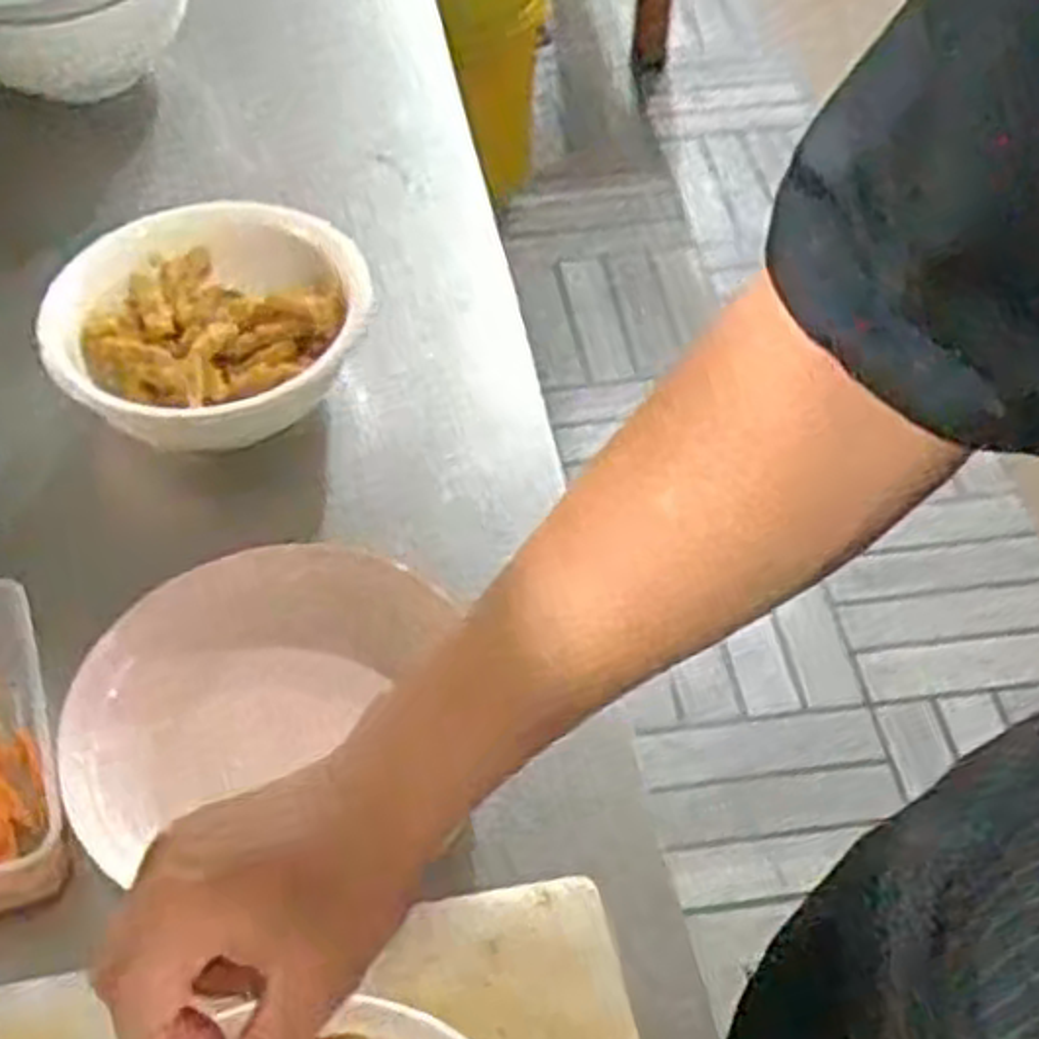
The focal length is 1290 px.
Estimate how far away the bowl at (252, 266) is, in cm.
82.9
